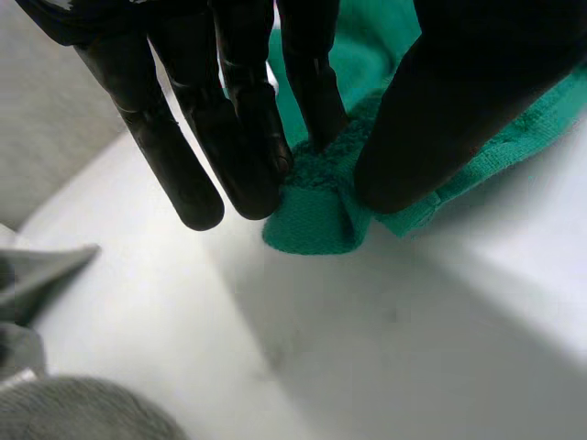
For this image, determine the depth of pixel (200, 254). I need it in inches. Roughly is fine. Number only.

9

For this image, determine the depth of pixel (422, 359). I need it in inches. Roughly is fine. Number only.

5

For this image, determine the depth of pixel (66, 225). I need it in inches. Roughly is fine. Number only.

17

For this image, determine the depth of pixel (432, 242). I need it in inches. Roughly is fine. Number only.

6

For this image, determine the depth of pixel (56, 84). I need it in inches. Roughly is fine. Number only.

21

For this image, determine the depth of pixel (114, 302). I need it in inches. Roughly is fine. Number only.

10

